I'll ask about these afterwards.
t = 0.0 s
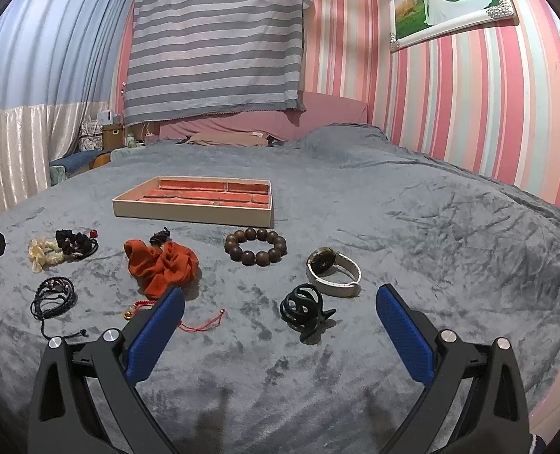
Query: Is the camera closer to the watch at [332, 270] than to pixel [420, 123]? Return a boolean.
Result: True
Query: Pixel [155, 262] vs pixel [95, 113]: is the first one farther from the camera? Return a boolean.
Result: False
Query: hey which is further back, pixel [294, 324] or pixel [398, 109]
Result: That's pixel [398, 109].
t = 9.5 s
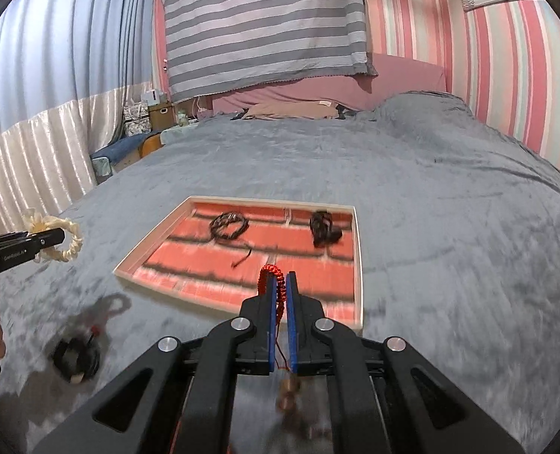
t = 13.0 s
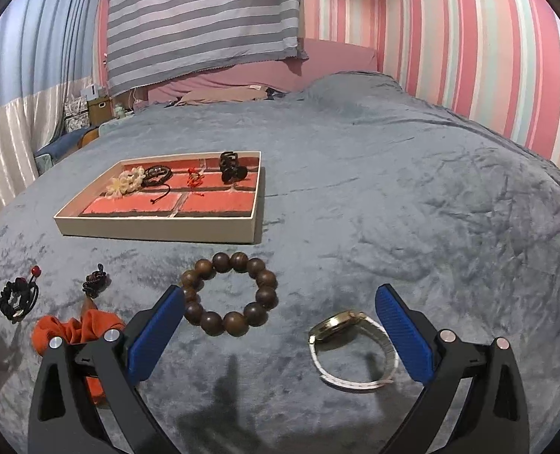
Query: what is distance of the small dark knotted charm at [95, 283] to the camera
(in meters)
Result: 0.181 m from the camera.
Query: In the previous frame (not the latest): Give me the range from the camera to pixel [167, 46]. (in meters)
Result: Approximately 1.438 m.
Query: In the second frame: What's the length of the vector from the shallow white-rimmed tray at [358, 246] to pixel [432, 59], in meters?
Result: It's about 2.112 m.
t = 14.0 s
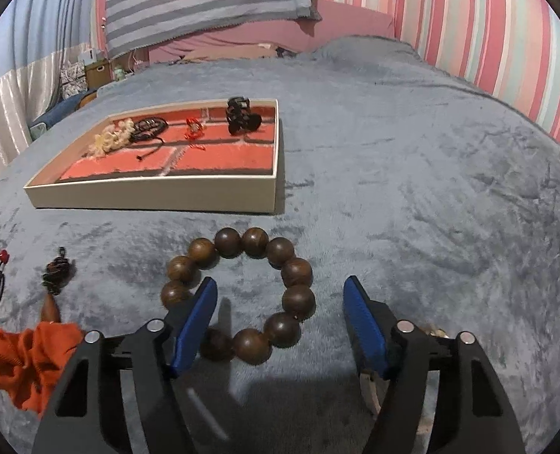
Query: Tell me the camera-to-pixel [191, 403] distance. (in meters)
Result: The camera is 0.090 m from pixel [191, 403].
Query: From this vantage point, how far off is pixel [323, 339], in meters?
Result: Approximately 0.120 m.
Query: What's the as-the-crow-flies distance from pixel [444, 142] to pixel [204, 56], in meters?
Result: The distance is about 1.562 m.
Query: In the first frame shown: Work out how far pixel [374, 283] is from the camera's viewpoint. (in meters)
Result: Roughly 0.302 m from the viewpoint.
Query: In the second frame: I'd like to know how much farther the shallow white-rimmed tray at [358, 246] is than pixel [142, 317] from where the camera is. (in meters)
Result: The shallow white-rimmed tray at [358, 246] sits 0.062 m further back.
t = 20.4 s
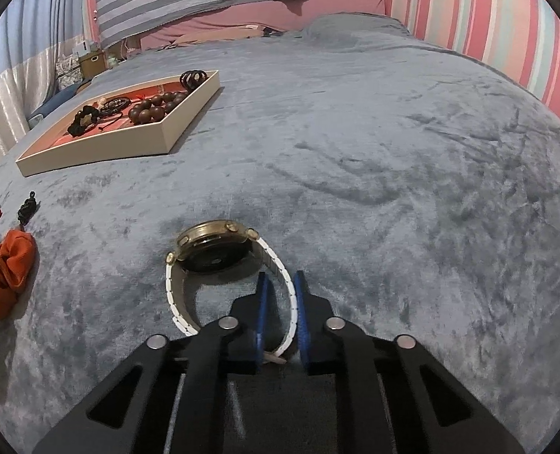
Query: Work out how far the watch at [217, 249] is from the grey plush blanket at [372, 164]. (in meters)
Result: That's roughly 0.144 m.
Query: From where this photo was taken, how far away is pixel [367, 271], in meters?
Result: Approximately 0.129 m.
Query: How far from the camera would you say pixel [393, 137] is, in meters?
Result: Somewhere near 0.203 m.
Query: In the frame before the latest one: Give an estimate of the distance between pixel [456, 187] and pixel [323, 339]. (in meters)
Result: Best guess: 0.233 m.
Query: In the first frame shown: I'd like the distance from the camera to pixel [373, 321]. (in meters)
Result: Depth: 0.227 m.
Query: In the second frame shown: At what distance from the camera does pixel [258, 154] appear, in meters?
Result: Somewhere near 0.769 m.
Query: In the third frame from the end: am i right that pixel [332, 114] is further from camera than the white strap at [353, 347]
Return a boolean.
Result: True
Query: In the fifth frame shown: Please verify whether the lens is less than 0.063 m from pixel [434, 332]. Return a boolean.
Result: False
